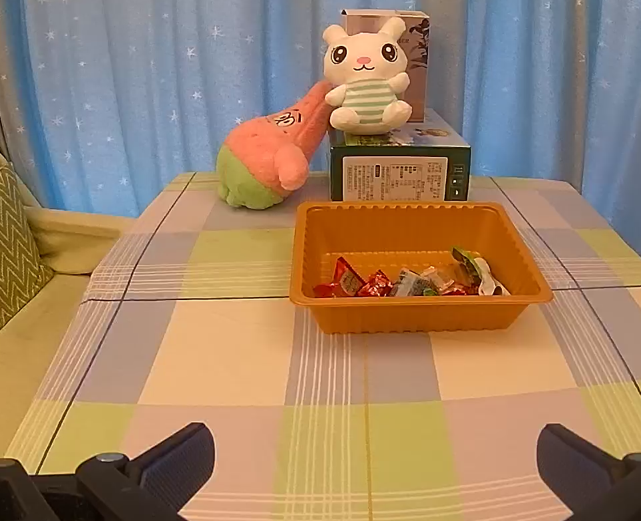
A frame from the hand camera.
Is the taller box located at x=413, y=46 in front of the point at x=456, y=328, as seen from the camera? No
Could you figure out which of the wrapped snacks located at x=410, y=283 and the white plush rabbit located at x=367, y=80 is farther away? The white plush rabbit is more distant.
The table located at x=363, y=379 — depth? Close to 47.5 cm.
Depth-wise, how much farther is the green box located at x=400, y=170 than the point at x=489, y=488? 35.0 cm more distance.
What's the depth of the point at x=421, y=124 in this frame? Somewhere near 79.1 cm.
